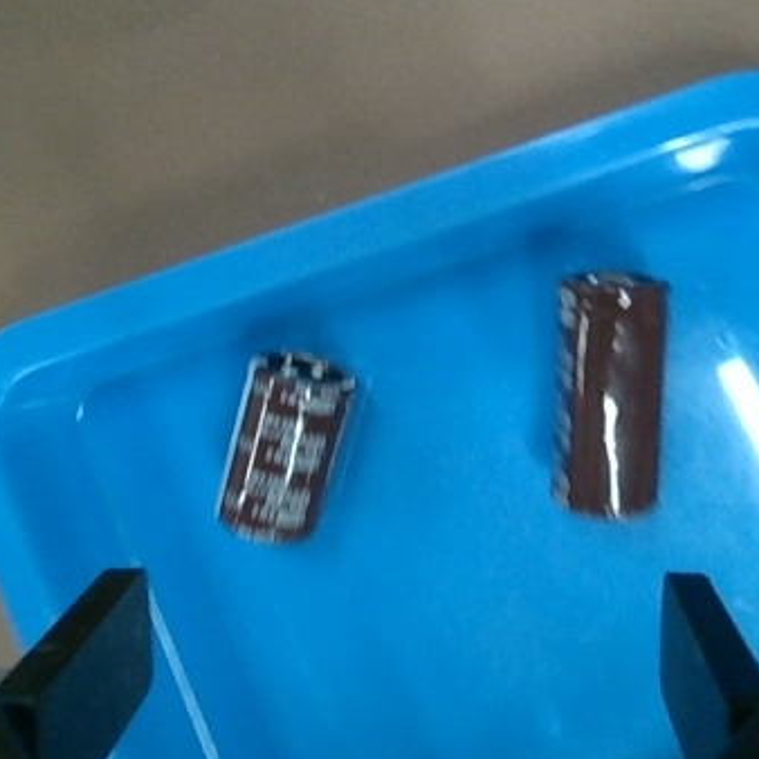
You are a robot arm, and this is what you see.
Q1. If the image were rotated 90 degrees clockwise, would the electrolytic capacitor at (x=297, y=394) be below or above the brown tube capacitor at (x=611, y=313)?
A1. Above

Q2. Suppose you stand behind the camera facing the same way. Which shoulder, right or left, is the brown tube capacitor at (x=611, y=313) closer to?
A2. Right

